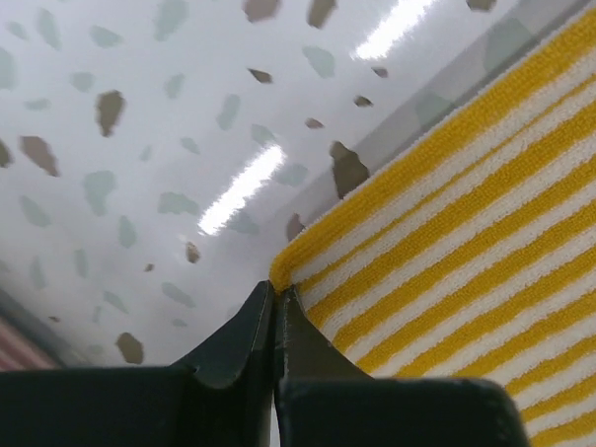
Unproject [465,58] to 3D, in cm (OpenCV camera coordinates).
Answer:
(5.8, -5.7, 13.2)

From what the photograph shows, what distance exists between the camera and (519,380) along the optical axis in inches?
6.32

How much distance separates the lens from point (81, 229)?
175 millimetres

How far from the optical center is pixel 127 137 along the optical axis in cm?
15.8

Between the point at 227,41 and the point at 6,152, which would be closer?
the point at 227,41

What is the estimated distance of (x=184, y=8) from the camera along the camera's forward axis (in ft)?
0.458

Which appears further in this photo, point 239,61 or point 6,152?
point 6,152

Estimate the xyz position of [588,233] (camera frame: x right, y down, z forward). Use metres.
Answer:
(0.107, 0.004, 0.140)

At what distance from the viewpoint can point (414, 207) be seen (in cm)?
14.3

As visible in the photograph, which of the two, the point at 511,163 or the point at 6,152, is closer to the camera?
the point at 511,163

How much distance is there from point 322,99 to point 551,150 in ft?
0.270

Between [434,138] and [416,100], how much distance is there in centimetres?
1.6

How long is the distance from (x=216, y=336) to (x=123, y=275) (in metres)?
0.109

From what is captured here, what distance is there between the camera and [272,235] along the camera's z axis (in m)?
0.163

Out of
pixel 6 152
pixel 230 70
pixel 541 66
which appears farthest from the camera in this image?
pixel 6 152

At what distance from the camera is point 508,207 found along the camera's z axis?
0.140 meters

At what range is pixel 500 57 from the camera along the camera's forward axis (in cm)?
13.1

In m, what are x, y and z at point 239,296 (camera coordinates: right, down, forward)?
(-0.027, 0.033, 0.175)

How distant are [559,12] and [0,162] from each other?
0.744ft

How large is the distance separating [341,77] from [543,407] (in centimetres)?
16.1

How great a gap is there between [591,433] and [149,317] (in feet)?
0.672

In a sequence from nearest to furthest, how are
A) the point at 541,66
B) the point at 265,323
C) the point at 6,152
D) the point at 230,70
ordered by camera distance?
the point at 265,323 → the point at 541,66 → the point at 230,70 → the point at 6,152

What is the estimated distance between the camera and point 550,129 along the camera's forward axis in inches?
5.12
